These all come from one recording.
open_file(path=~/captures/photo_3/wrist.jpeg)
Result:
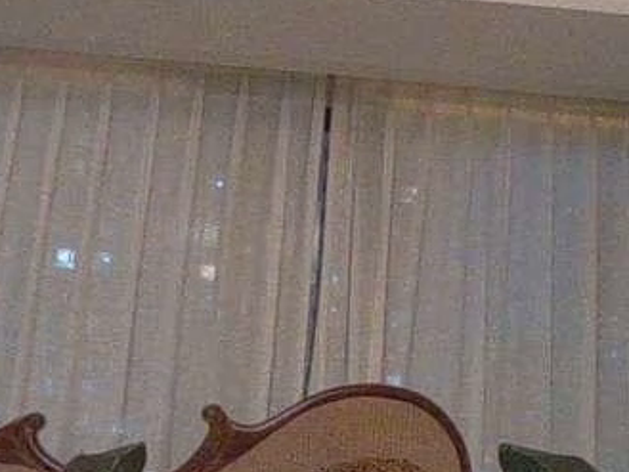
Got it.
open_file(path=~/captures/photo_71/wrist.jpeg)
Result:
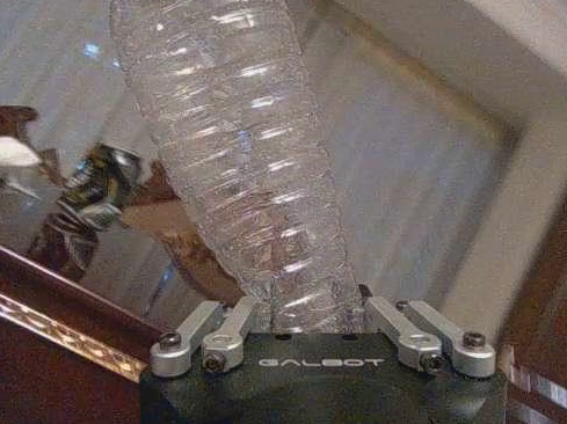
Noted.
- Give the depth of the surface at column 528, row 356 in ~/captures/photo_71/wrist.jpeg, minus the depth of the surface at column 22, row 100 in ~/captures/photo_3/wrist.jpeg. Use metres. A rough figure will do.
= -1.3
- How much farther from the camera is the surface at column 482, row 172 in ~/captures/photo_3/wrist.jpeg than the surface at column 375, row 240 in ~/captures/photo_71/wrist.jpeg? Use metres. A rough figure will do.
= 0.6
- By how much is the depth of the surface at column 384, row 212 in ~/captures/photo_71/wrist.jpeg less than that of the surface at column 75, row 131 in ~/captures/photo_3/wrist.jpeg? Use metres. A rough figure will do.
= 0.5
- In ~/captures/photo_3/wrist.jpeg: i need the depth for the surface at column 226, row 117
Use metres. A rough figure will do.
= 3.2
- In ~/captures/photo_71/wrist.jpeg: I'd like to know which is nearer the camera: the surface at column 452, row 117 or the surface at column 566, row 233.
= surface at column 566, row 233
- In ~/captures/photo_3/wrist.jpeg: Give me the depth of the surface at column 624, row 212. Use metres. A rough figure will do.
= 3.2
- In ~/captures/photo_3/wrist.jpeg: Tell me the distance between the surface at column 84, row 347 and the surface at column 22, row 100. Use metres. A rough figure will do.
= 1.1
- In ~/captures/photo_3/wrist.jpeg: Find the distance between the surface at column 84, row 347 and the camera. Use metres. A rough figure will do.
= 3.0
